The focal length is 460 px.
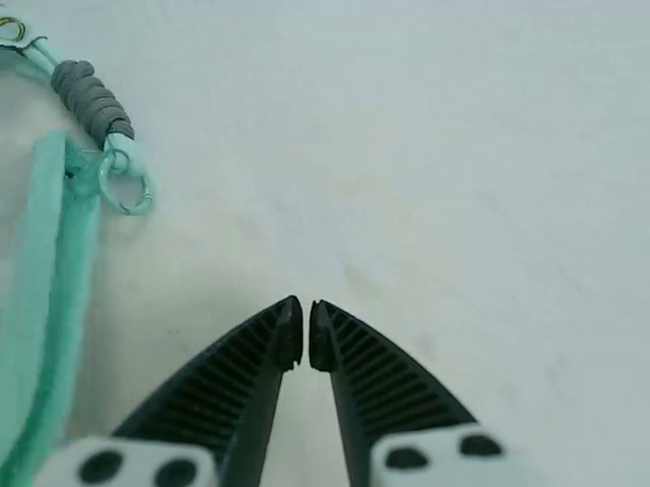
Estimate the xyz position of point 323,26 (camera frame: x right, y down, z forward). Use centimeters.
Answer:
(-0.5, -10.0, 21.2)

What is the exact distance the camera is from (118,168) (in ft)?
0.615

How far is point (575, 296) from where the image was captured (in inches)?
7.25

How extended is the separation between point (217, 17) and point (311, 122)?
6.9 cm

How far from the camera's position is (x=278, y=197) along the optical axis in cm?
19.5

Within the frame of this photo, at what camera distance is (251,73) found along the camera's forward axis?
0.680 feet

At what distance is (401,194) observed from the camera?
0.638 feet

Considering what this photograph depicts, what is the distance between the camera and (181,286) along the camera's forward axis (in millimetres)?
189

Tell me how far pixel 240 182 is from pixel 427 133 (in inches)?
3.31

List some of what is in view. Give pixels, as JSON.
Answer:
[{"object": "lanyard ring", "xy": [127, 191]}]

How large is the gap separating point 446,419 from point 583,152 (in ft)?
0.521

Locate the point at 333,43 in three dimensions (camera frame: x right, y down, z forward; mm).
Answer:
(-1, -92, 210)

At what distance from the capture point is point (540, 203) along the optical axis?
193 millimetres

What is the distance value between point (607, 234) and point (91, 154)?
21.5cm

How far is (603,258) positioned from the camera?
0.188 metres
